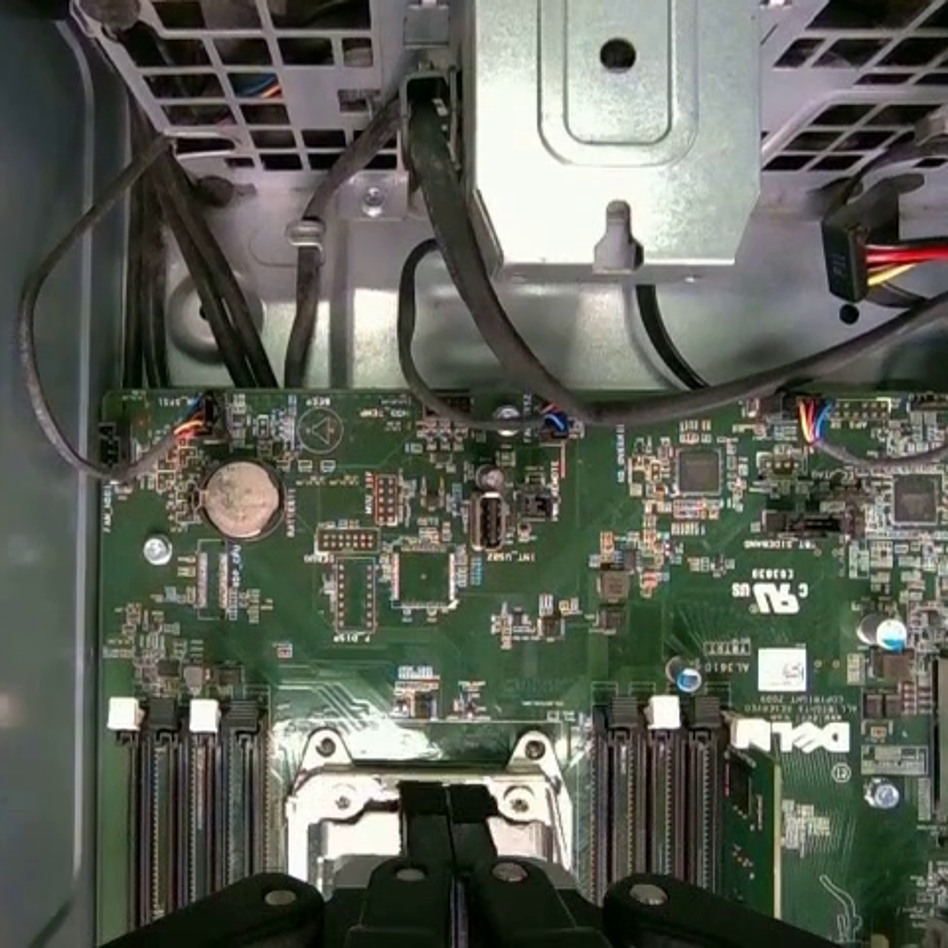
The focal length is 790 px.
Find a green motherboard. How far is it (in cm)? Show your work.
Pixel: (713, 617)
Endpoints: (101, 664), (935, 670)
Apparent size = √((935 - 101)² + (670 - 664)²) = 834 px
Actual size ≈ 22.4 cm
Distance = focal length × actual size / apparent size = 790 × 22.4 / 834 = 21.2 cm
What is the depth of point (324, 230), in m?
0.23
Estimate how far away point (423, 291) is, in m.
0.23
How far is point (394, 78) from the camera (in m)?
0.17
